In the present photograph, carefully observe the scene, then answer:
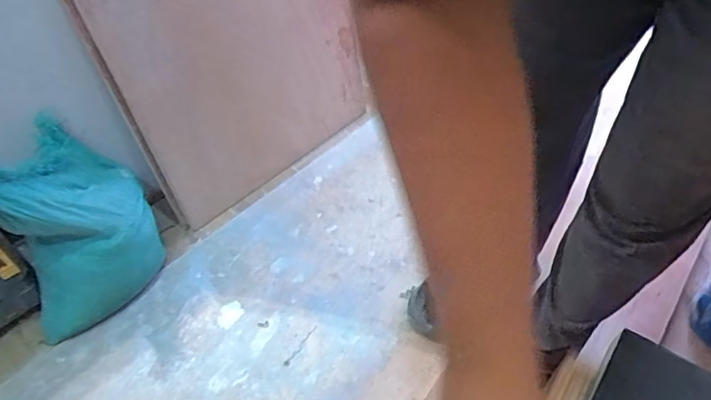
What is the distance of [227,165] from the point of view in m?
1.084

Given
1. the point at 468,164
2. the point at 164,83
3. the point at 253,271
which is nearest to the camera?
the point at 468,164

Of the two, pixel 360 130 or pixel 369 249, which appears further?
pixel 360 130

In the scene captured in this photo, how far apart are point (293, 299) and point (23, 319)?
54.3 centimetres

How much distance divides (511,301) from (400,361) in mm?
651

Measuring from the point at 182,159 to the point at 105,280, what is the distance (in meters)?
0.293

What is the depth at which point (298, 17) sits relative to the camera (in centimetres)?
108.4

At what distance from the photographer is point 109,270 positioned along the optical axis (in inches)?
33.91

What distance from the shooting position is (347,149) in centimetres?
123.7

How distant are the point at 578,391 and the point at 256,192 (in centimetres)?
95.1

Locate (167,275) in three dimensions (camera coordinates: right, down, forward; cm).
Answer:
(-39.7, 16.0, 97.4)

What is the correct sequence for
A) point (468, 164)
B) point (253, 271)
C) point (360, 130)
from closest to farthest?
point (468, 164) → point (253, 271) → point (360, 130)

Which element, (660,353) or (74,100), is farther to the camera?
(74,100)

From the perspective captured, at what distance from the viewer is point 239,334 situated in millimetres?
900

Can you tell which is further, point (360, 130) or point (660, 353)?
point (360, 130)

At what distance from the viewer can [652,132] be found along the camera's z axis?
485 millimetres

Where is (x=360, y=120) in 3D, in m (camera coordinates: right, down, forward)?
(0.013, -0.213, 1.295)

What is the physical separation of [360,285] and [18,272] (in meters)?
0.653

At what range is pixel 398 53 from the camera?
0.269 m

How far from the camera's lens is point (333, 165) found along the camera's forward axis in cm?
121.1

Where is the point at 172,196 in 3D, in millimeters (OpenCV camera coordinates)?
(-393, -8, 998)

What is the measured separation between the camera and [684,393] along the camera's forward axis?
0.272 m

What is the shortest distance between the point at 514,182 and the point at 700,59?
11.13 inches
